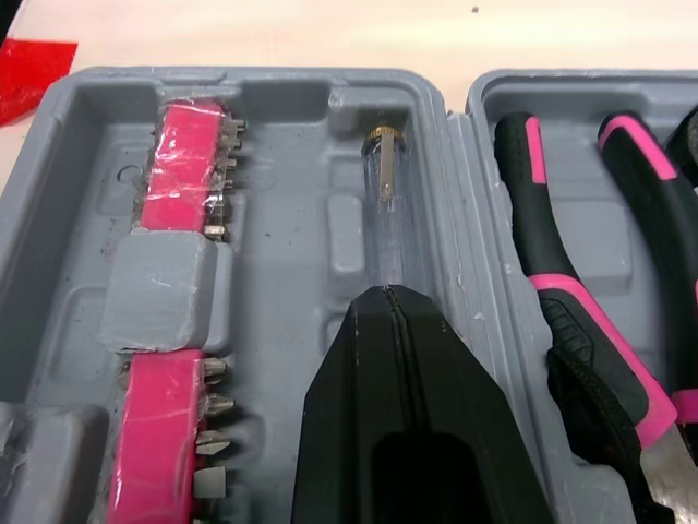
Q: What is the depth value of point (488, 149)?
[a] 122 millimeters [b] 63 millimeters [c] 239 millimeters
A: a
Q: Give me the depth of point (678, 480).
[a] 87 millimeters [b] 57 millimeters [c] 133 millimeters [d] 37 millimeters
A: a
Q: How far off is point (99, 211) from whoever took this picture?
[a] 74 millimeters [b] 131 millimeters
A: b
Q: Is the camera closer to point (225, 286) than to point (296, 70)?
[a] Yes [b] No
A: a
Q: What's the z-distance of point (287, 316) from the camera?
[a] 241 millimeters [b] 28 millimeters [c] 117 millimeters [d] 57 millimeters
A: c
